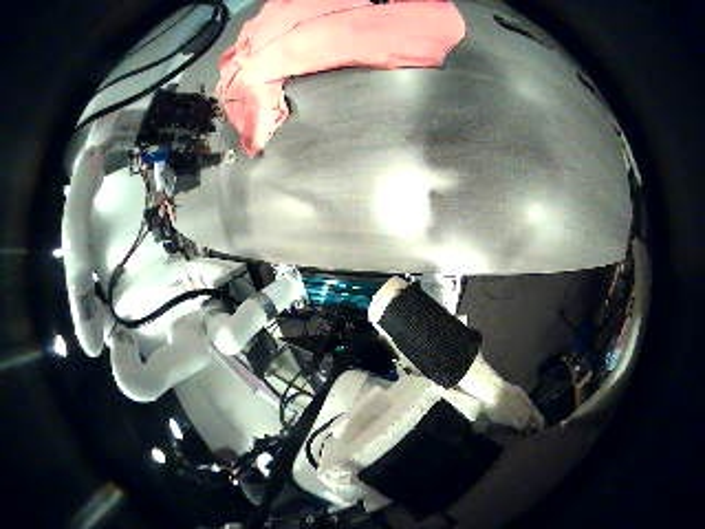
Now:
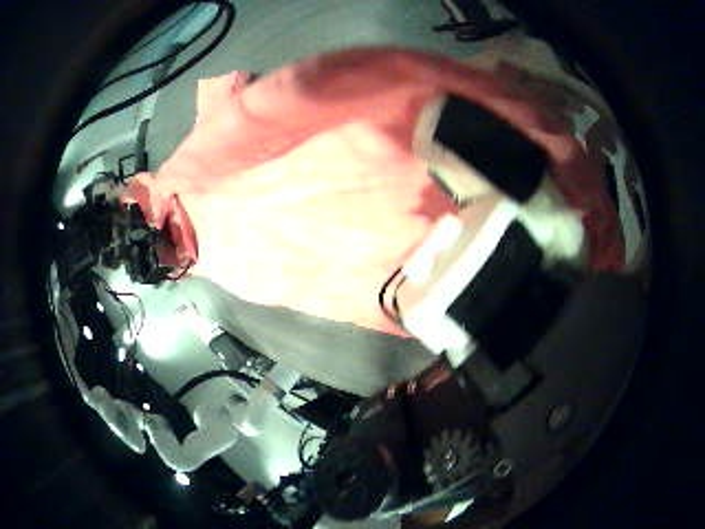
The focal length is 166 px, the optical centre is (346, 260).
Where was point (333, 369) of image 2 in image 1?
[338, 222]
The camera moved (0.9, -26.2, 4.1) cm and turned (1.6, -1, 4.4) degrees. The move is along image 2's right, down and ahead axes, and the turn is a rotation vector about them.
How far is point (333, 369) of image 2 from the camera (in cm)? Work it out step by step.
Same point in image 1: (338, 222)
Lens distortion: too large to triangulate
Depth ~ 27.1 cm
